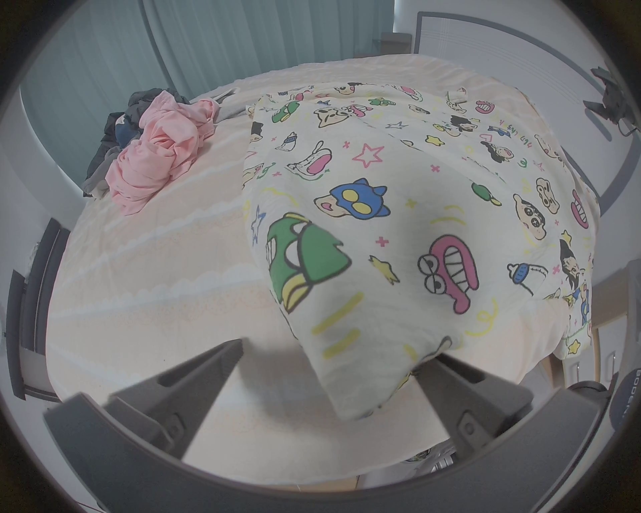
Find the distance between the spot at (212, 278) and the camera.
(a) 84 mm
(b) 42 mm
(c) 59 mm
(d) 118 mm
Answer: d
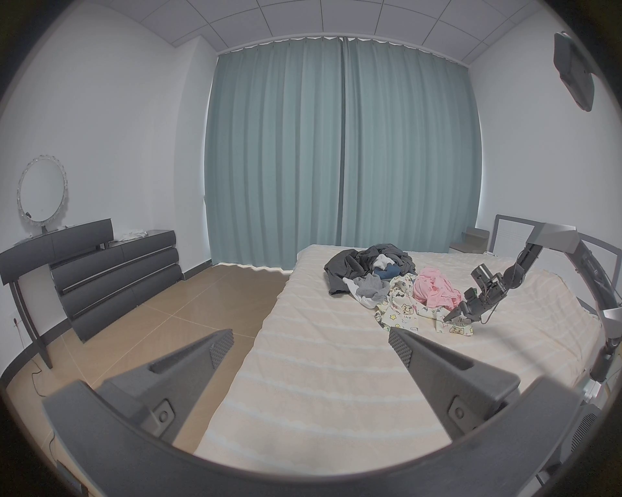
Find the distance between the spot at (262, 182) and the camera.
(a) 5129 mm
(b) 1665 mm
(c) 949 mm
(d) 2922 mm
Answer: b
